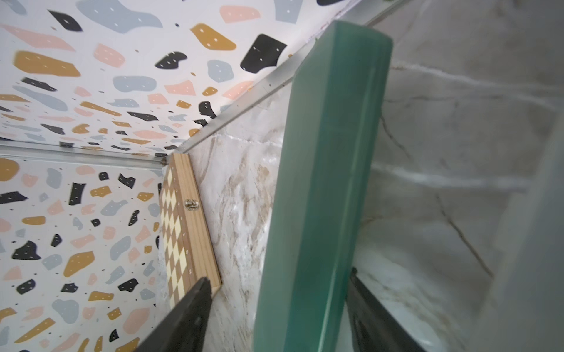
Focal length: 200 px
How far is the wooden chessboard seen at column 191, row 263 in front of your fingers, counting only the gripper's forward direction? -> 109 millimeters
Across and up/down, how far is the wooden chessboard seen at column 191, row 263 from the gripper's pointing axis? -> left: 108 millimeters; down: 112 millimeters
